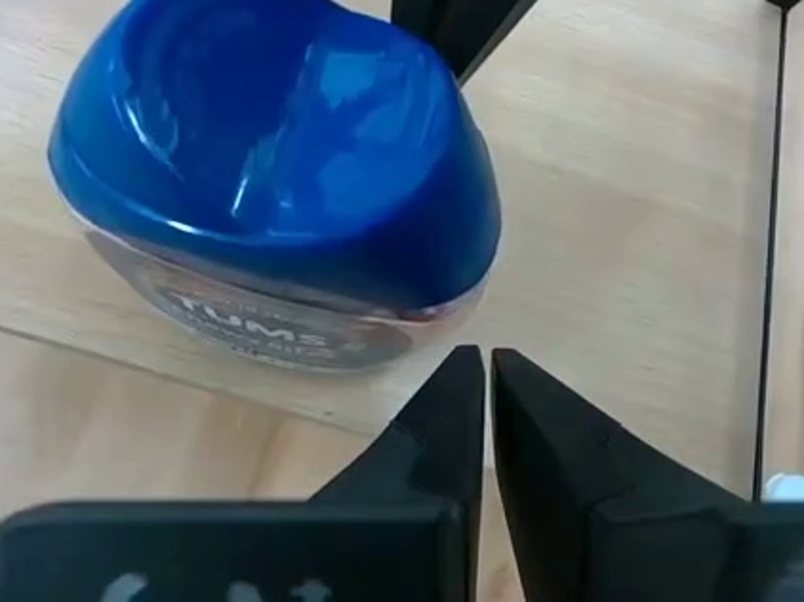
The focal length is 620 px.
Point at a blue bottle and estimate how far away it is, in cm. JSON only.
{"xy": [271, 157], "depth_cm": 7.5}
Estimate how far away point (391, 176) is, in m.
0.074
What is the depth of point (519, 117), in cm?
19.2
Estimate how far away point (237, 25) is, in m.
0.076
